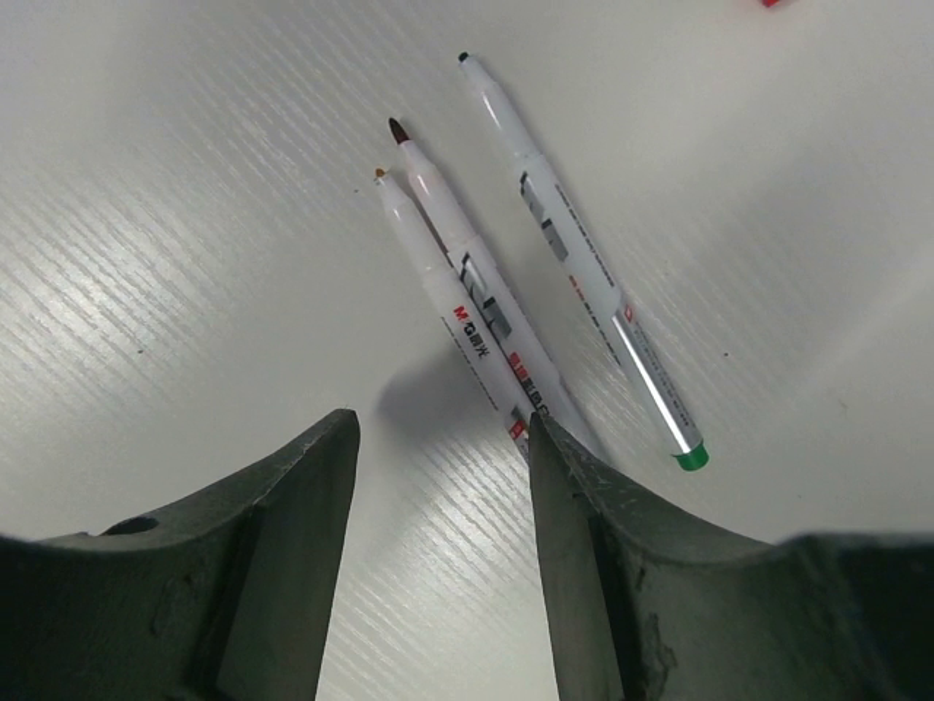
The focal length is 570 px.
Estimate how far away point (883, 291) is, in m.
0.162
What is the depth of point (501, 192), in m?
0.150
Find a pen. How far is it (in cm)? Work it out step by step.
Pixel: (607, 307)
Opposite edges: (461, 55), (700, 466)
Span in pixels = sqrt((700 - 461)**2 + (466 - 55)**2) = 475 px
Actual span ~ 12.9 cm
Distance from the camera = focal length * actual span / span in pixels = 570 * 12.9 / 475 = 15.5 cm
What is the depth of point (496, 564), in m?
0.177
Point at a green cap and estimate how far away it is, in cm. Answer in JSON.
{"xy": [692, 460], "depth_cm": 16.5}
